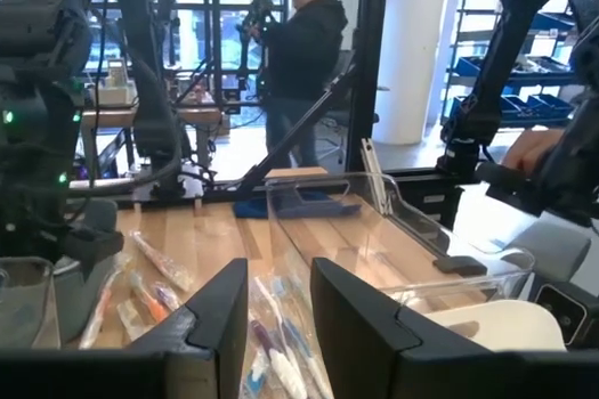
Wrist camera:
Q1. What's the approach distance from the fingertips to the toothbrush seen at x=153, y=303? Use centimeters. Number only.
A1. 24.4

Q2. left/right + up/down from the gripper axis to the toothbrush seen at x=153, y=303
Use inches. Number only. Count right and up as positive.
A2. [-4.6, -7.0]

